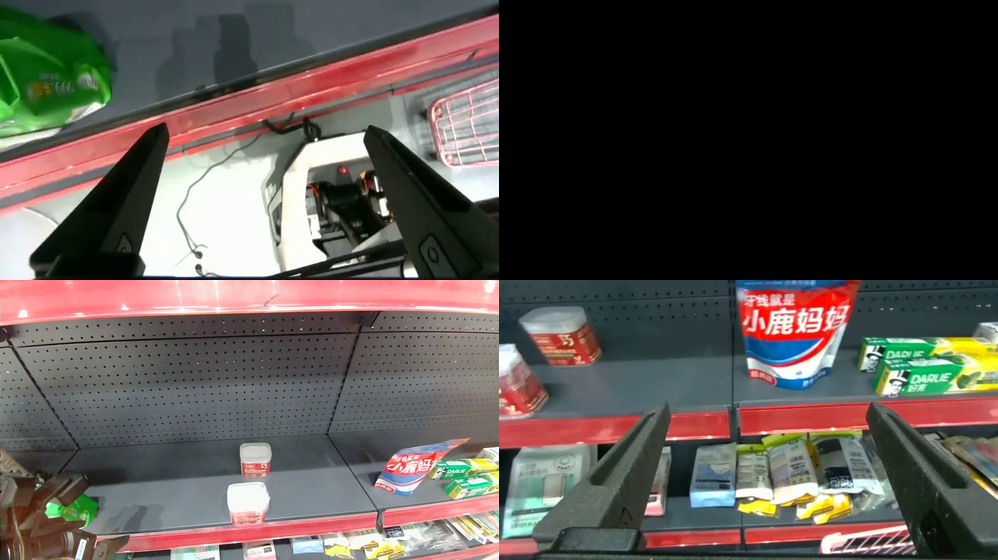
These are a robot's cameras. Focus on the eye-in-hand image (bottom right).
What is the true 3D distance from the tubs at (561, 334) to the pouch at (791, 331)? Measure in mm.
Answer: 363 mm
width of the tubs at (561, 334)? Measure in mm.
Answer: 89 mm
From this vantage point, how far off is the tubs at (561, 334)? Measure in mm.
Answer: 407 mm
